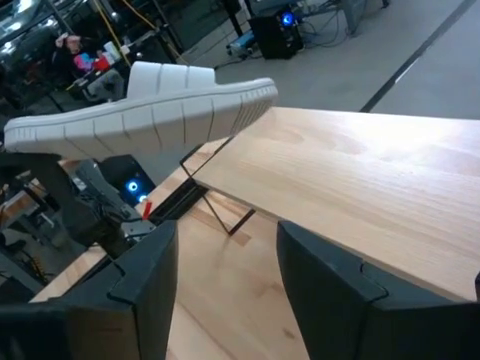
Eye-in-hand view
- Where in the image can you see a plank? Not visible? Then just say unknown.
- <367, 170>
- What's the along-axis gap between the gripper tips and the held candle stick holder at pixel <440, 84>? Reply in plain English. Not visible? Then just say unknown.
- unknown
